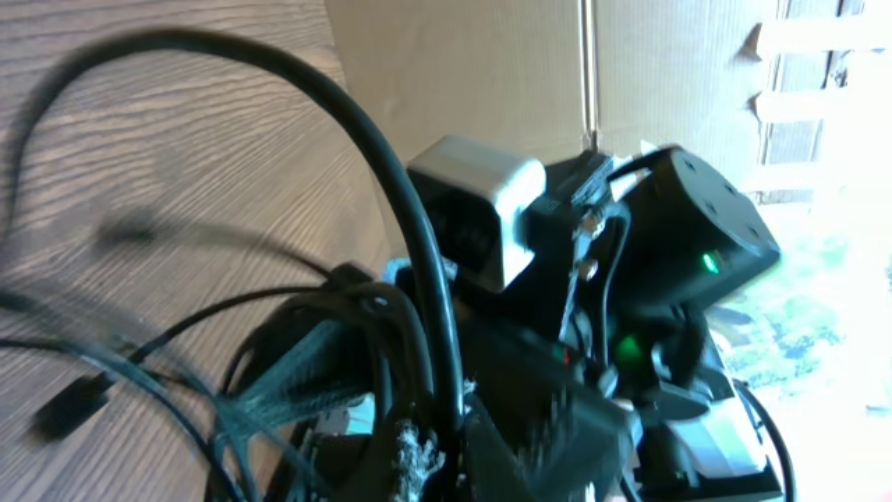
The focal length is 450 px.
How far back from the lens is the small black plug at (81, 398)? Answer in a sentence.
From the lens, the small black plug at (81, 398) is about 10.8 inches away.
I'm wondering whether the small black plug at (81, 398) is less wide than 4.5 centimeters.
yes
